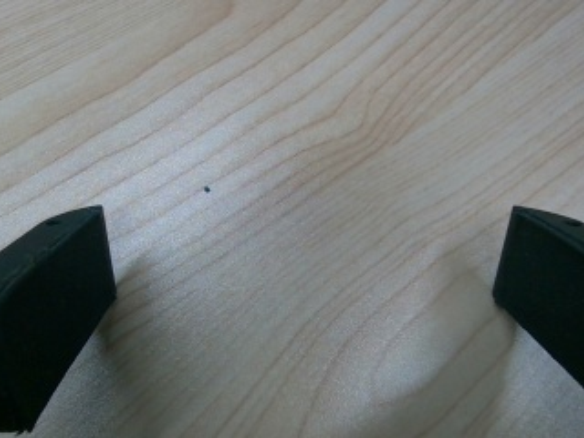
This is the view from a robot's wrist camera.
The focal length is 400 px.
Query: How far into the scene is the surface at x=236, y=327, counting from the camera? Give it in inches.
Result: I'd estimate 4.8 in.
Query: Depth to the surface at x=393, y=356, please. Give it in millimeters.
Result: Estimated at 123 mm.
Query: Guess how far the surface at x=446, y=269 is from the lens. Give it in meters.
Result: 0.134 m from the camera.
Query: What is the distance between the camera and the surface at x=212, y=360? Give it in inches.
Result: Estimated at 4.7 in.
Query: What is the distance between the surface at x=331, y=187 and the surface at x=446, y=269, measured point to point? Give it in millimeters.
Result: About 47 mm.
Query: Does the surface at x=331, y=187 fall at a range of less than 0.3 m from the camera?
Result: Yes.
